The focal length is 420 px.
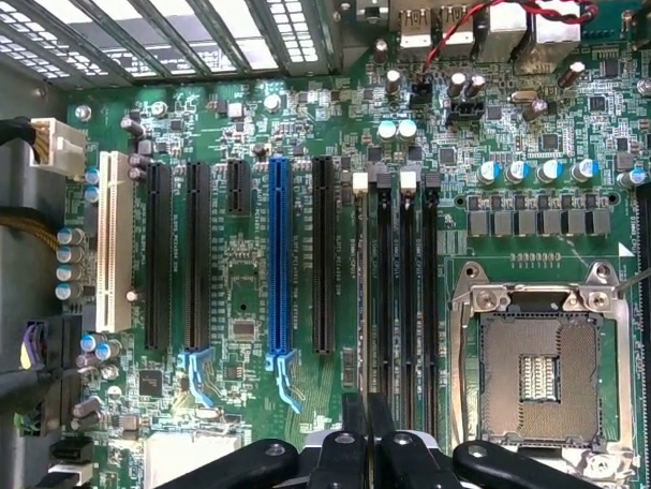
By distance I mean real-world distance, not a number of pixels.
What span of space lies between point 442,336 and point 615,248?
0.086 m

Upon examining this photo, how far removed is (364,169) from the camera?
0.201 meters

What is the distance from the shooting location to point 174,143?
21.4 cm

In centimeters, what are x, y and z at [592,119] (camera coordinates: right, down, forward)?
(12.1, -5.7, 18.9)

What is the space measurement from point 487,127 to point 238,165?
4.64 inches

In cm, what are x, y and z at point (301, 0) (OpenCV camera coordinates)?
(-0.8, -8.6, 14.9)

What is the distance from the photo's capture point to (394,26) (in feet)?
0.635

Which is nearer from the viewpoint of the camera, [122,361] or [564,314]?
[564,314]

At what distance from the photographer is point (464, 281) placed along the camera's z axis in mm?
191

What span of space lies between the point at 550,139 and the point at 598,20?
54mm

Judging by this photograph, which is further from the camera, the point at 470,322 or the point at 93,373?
the point at 93,373

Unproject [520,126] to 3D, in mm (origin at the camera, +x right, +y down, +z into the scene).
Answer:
(90, -55, 192)

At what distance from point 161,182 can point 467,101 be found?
0.148 metres

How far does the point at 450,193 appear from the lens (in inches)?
7.68

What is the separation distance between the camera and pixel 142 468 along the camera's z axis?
0.209 meters

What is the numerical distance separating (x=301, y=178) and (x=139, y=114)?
9.1cm

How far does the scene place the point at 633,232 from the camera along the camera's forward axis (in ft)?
0.602

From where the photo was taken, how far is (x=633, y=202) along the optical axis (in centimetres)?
18.4

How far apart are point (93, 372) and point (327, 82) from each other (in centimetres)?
18.6

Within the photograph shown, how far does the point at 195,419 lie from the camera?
205mm

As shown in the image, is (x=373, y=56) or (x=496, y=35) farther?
(x=373, y=56)
